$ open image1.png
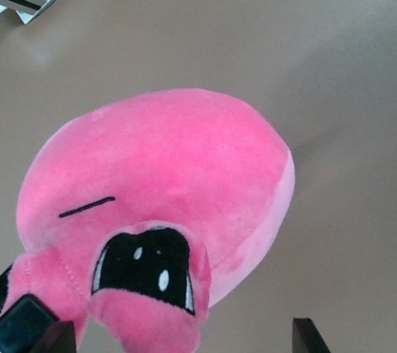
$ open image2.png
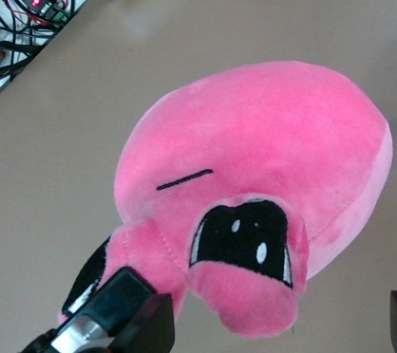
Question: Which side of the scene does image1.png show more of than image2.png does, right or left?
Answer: right

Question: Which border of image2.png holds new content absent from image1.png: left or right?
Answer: left

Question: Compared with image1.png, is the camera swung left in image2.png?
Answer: yes

